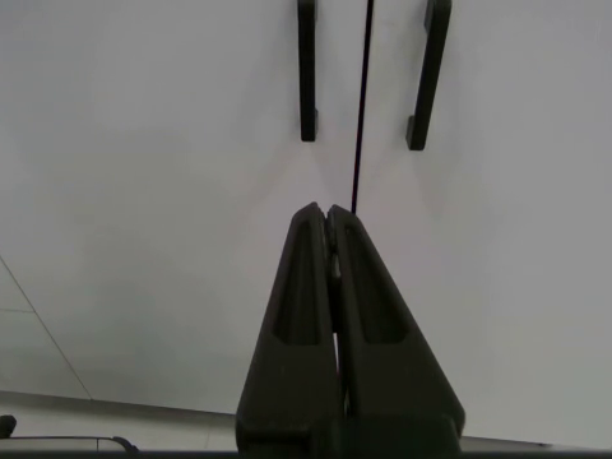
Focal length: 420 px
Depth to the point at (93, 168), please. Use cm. 35.5 centimetres
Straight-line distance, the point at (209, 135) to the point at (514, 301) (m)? 0.329 metres
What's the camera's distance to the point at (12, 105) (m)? 0.319 metres
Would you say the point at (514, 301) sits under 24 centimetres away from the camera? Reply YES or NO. NO
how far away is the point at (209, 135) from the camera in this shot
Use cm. 32.5 centimetres
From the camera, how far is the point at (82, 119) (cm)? 32.3 centimetres
